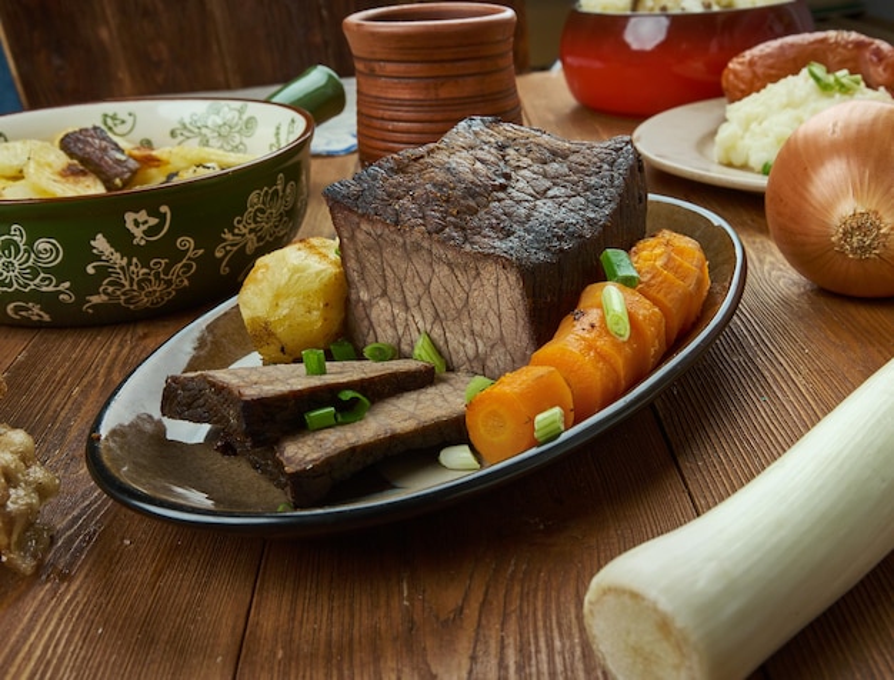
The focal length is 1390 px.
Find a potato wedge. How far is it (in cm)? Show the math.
Position in the image: (294, 299)
Edge pixels: (263, 360), (326, 239)
Span in the image = √((326 − 263)² + (360 − 239)²) = 136 px
Real span ≈ 6.1 cm
Distance = focal length × real span / span in the image = 1390 × 6.1 / 136 = 62.3 cm
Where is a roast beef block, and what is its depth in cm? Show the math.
Position in the image: (481, 237)
Edge pixels: (350, 286), (644, 180)
Span in the image = √((644 − 350)² + (286 − 180)²) = 313 px
Real span ≈ 13.5 cm
Distance = focal length × real span / span in the image = 1390 × 13.5 / 313 = 60.0 cm
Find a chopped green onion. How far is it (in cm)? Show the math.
Position in the image: (616, 313)
Edge pixels: (609, 286), (623, 340)
Span in the image = √((623 − 609)² + (340 − 286)²) = 56 px
Real span ≈ 2.2 cm
Distance = focal length × real span / span in the image = 1390 × 2.2 / 56 = 54.6 cm
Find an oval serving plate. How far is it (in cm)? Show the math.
Position in the image: (379, 492)
Edge pixels: (99, 486), (727, 320)
Span in the image = √((727 − 99)² + (486 − 320)²) = 650 px
Real span ≈ 25.0 cm
Distance = focal length × real span / span in the image = 1390 × 25.0 / 650 = 53.5 cm
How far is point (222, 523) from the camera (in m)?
0.48
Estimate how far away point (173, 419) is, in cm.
56.5
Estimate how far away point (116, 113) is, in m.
0.82
